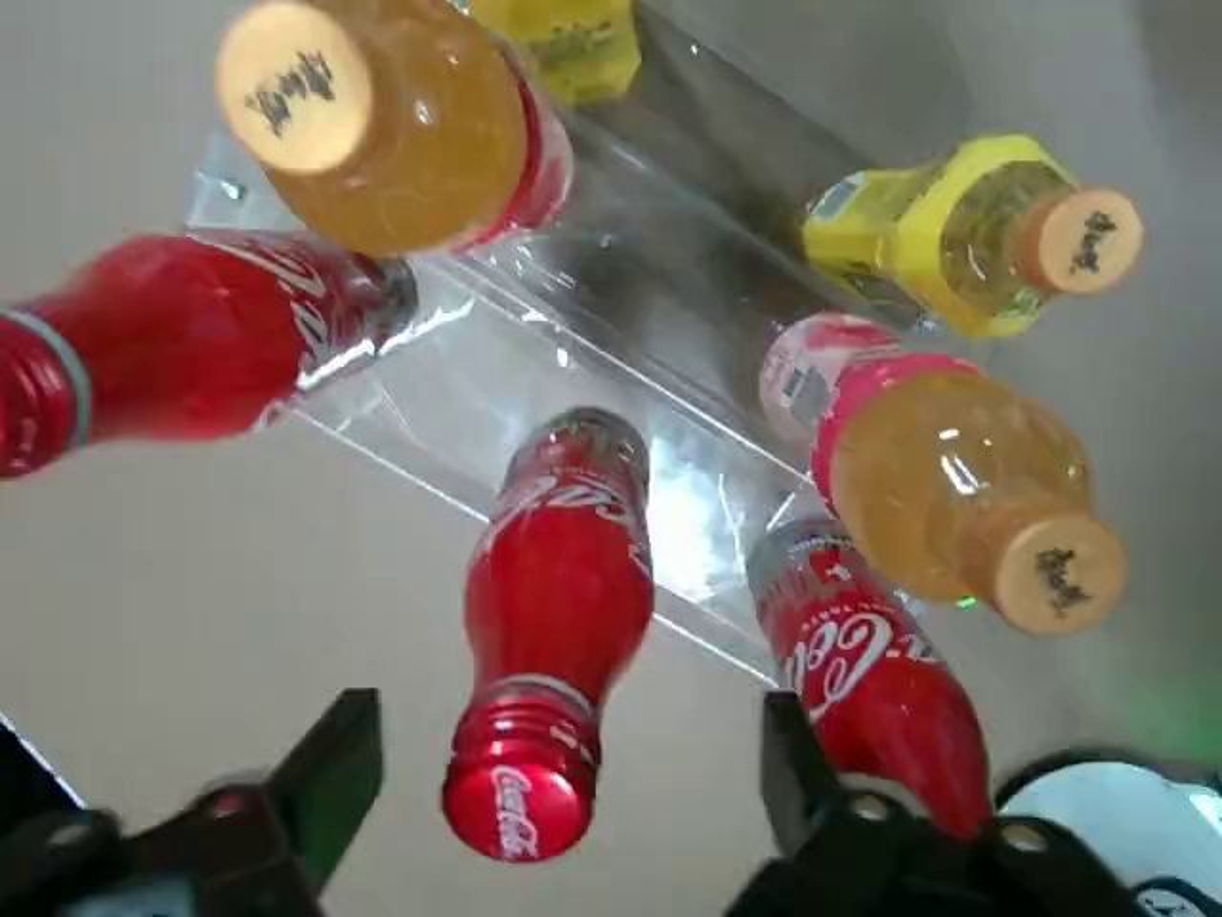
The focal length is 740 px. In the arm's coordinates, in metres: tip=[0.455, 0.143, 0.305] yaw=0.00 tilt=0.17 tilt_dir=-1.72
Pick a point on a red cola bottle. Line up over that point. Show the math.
Red cola bottle: at (562, 574)
Where the gripper would land: (575, 709)
Gap right in the image ≈ -0.005 m
Gap up in the image ≈ 0.019 m
Image right, in the arm's axes = (cos(yaw), sin(yaw)) = (cos(0.00), sin(0.00)) = (1.000, 0.000)
Image up, in the arm's axes = (-sin(yaw), cos(yaw)) = (0.000, 1.000)
Move = gap right × image right + gap up × image up = -0.005 × (1.000, 0.000) + 0.019 × (0.000, 1.000) = (-0.005, 0.019) m
New position = tip + move = (0.455, 0.143) + (-0.005, 0.019) = (0.450, 0.162) m
Length of the move = √((-0.005)² + 0.019²) = 0.01965 m
Lined up to begin with (within 0.02 m)? 0.01965 < 0.02, so yes
